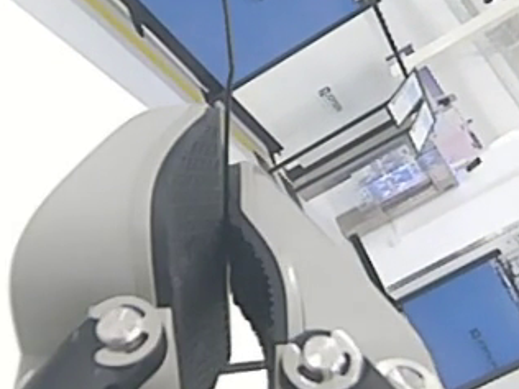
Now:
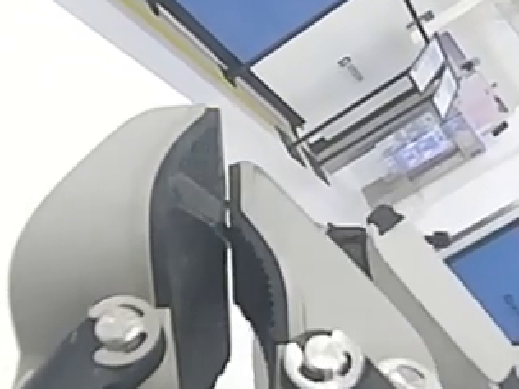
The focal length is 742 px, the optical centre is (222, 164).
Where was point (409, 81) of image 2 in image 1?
[387, 113]
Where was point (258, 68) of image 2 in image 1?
[239, 93]
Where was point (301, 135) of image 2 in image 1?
[278, 161]
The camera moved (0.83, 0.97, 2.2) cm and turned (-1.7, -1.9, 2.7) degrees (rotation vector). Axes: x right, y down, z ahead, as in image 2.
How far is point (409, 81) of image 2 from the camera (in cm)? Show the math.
Same point in image 1: (387, 113)
Lens distortion: small
Corrected for the turn = (387, 113) rotated by (1.7, 1.9, -2.7) degrees = (410, 82)
Disparity in x = 410 - 409 = 1 px, too small to triangulate
Depth by eye ≈ 331.2 cm
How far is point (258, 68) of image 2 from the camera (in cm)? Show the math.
Same point in image 1: (239, 93)
Lens distortion: small
Corrected for the turn = (239, 93) rotated by (1.7, 1.9, -2.7) degrees = (260, 69)
Disparity in x = 260 - 258 = 2 px, too small to triangulate
Depth by eye ≈ 337.5 cm
